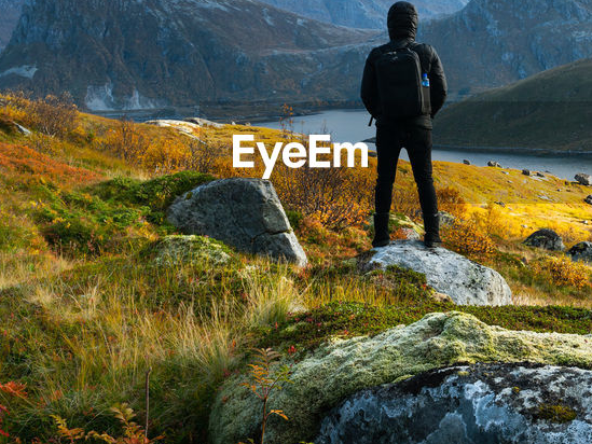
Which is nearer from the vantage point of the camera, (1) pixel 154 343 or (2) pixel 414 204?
(1) pixel 154 343

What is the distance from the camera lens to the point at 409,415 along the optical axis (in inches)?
118

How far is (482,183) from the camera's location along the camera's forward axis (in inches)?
2485

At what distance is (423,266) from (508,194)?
184 ft

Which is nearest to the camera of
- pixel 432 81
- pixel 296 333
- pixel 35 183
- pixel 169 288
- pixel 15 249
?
pixel 296 333

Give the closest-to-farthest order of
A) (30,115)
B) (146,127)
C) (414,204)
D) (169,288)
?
(169,288), (414,204), (30,115), (146,127)

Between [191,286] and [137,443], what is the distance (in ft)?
12.0

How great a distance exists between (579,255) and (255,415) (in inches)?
755

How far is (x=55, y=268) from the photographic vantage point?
8.83m

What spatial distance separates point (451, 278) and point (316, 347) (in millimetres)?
3775

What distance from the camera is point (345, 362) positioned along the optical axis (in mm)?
3548

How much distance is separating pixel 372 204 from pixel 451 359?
14871mm

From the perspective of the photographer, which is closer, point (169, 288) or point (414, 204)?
point (169, 288)

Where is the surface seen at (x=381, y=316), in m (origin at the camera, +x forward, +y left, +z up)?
(4.69, -0.67, -0.70)

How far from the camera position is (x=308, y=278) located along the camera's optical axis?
7.43 metres

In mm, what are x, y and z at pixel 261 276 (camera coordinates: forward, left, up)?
(6555, 302, -536)

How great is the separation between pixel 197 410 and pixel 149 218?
8.60 m

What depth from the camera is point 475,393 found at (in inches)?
112

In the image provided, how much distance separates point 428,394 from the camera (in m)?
2.99

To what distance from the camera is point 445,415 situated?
9.39 ft

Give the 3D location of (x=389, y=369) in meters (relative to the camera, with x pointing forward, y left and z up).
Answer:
(3.34, -0.52, -0.78)

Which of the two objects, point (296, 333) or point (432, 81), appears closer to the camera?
point (296, 333)

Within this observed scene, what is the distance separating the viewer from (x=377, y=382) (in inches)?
129
